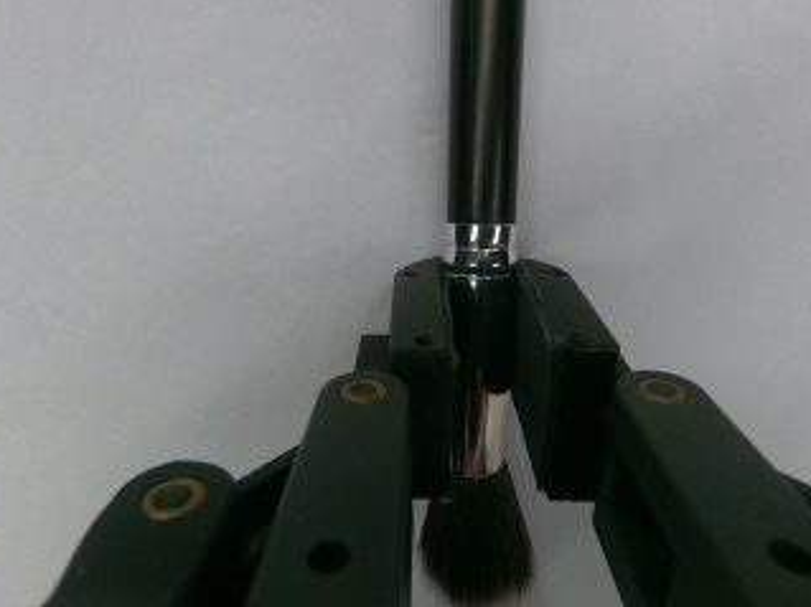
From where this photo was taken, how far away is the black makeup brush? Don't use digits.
four inches
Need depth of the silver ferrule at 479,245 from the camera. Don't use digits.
three inches
